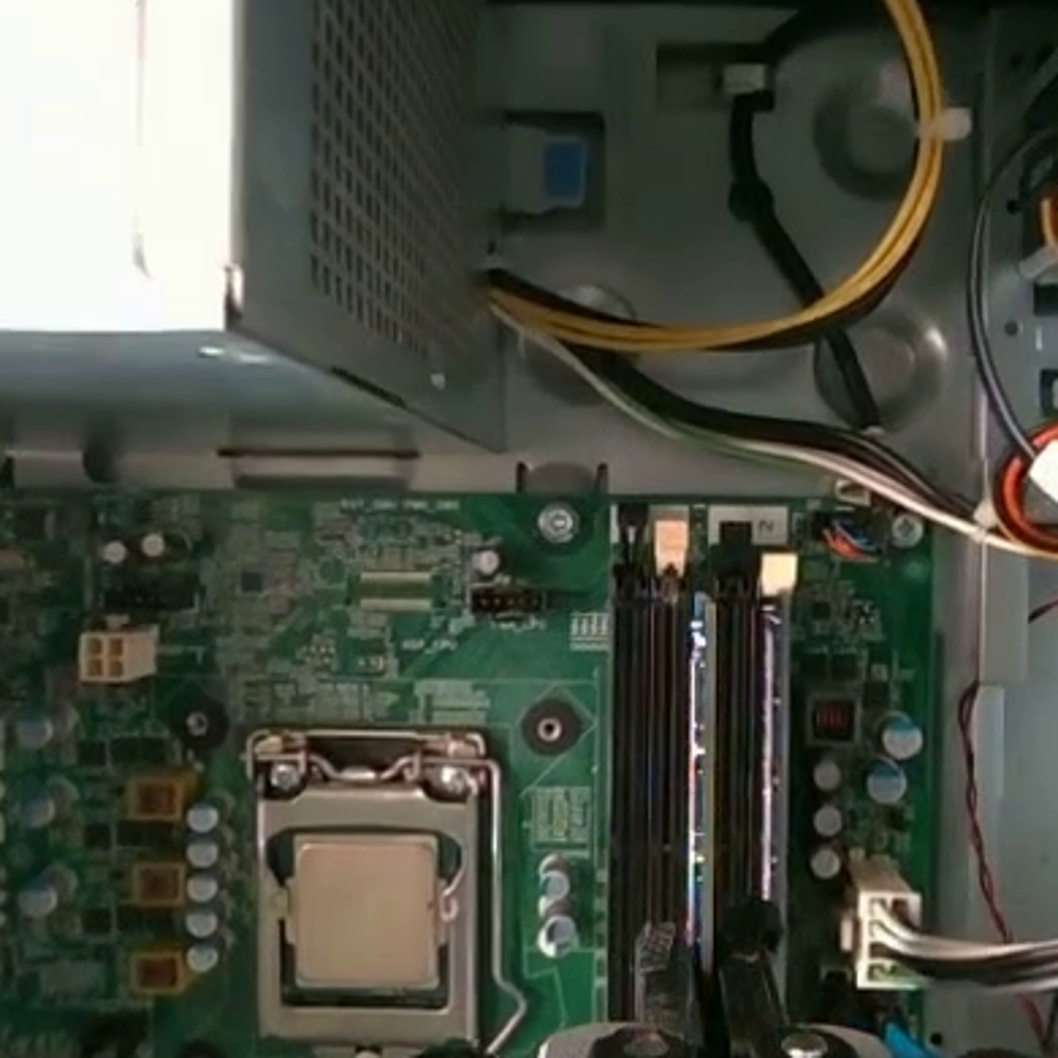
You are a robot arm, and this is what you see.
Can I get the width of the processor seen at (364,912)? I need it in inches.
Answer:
1.2
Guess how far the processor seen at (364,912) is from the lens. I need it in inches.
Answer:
8.7
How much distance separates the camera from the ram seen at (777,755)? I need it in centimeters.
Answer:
20.4
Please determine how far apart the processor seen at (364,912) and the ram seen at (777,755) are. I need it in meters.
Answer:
0.092
